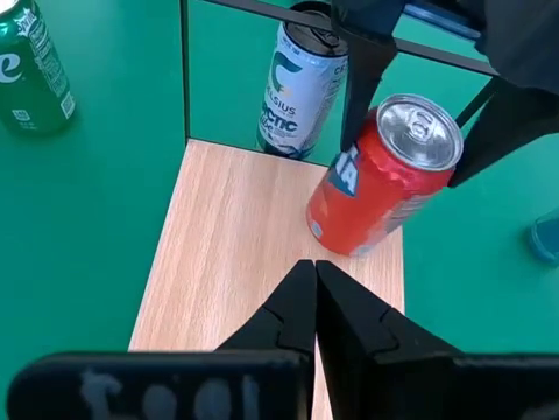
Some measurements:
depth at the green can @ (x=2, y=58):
26.7 cm.
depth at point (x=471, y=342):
33.1 cm.
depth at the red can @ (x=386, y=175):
21.3 cm.
